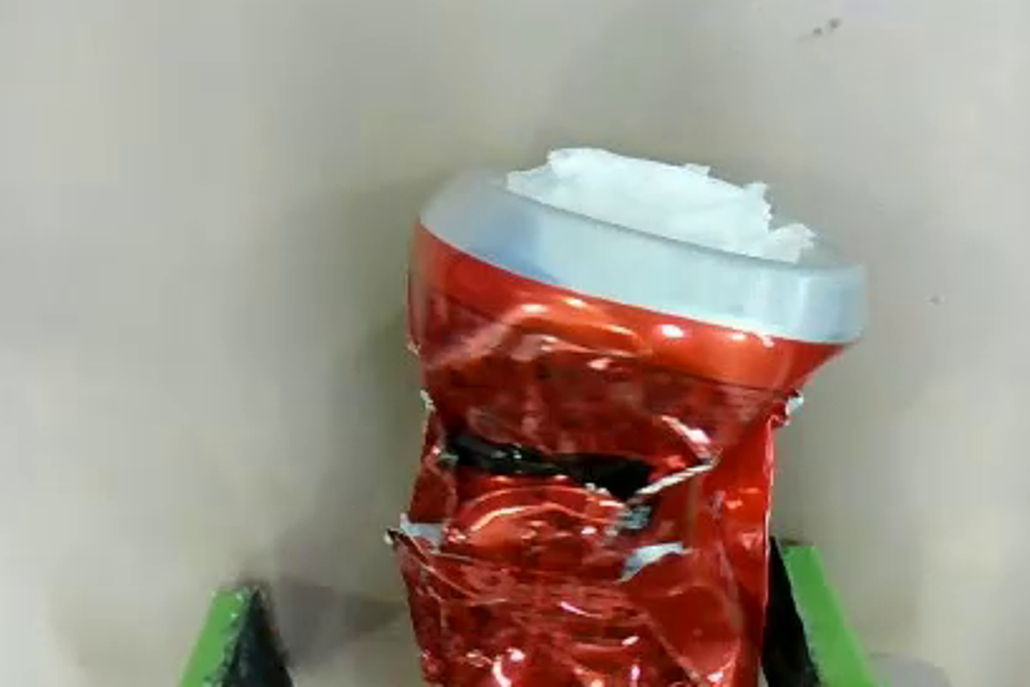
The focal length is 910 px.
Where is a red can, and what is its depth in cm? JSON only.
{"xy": [598, 575], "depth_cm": 9.3}
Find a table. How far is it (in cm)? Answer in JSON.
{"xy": [54, 119], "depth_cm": 12.1}
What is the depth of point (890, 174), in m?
0.121
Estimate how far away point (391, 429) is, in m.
0.137
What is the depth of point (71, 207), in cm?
12.6
